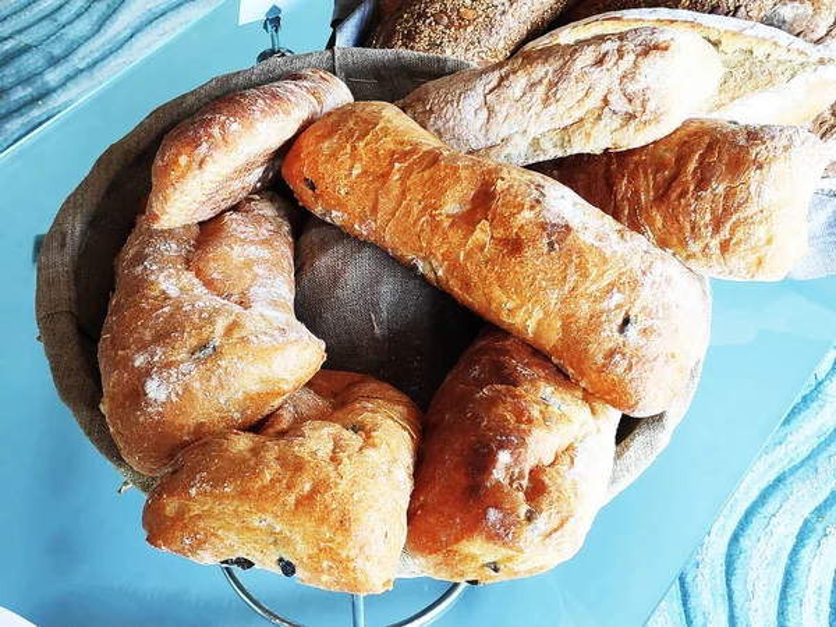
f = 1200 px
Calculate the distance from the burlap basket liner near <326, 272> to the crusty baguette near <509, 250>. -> 12.8 cm
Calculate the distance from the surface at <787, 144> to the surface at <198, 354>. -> 36.1 cm
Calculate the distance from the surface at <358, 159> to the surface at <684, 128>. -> 20.3 cm
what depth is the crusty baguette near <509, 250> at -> 67.3 cm
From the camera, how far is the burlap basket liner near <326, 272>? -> 74.2 cm
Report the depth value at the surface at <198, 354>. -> 64.6 cm
